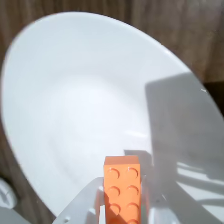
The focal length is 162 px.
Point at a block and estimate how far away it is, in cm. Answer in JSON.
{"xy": [123, 187], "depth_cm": 9.0}
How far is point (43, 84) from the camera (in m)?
0.132
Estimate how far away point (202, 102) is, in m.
0.073
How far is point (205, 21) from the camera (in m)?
0.077
